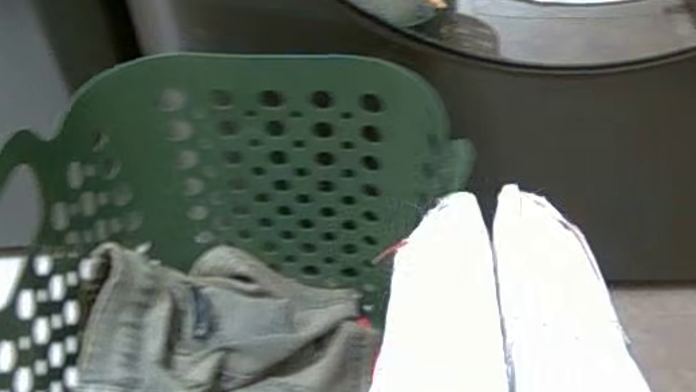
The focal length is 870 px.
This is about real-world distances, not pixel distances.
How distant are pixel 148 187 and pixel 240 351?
0.518 ft

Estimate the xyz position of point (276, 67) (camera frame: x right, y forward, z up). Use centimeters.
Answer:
(-5.3, 67.2, 9.6)

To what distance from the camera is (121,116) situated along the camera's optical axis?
68.0 centimetres

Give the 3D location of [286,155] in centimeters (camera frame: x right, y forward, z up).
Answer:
(-5.0, 72.9, 3.3)

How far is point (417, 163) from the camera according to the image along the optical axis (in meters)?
0.675

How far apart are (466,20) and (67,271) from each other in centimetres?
33.7

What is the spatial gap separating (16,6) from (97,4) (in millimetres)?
62

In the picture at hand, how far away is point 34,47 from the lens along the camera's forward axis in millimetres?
750

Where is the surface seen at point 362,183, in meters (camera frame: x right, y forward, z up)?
(0.014, 0.738, 0.010)

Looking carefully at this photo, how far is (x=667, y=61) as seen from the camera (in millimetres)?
646

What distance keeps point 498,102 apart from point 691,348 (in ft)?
1.092

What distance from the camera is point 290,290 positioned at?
2.636 ft

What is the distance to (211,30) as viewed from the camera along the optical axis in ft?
2.320

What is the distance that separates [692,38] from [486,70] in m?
0.156

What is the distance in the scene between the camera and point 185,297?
70.6 cm

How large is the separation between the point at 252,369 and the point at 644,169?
0.377m

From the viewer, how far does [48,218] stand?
60.5 centimetres

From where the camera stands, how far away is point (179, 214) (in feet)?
2.521

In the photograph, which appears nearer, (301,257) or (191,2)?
(191,2)
